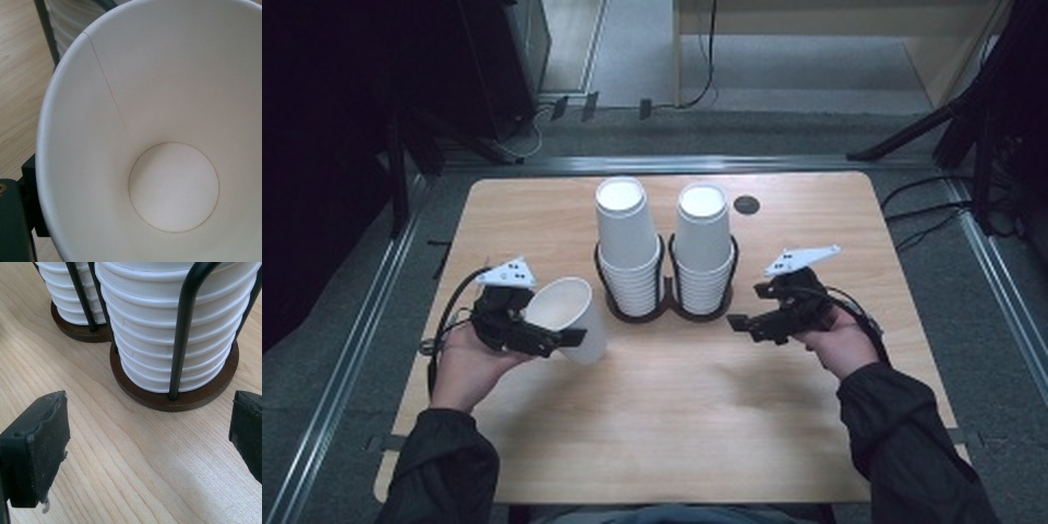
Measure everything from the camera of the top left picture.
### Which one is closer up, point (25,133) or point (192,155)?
point (192,155)

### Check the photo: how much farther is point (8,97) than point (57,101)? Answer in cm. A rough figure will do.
16 centimeters

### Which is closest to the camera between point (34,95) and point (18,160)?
point (18,160)

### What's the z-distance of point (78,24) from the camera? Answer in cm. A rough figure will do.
14 centimeters

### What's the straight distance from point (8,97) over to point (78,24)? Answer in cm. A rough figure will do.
13 centimeters

